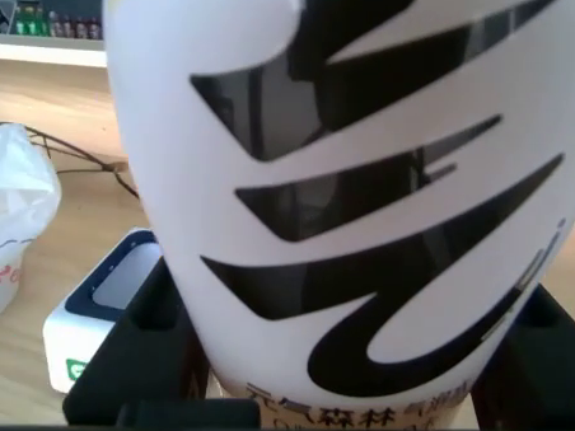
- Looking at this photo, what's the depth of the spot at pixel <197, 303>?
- 7.0 centimeters.
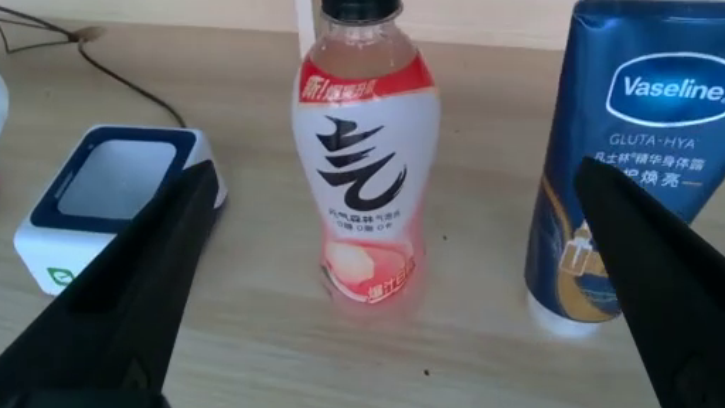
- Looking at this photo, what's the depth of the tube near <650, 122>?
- 15.8 centimeters.
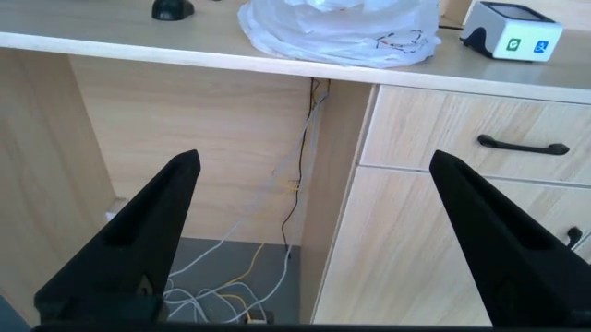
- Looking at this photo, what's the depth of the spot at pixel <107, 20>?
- 44.3 centimeters.
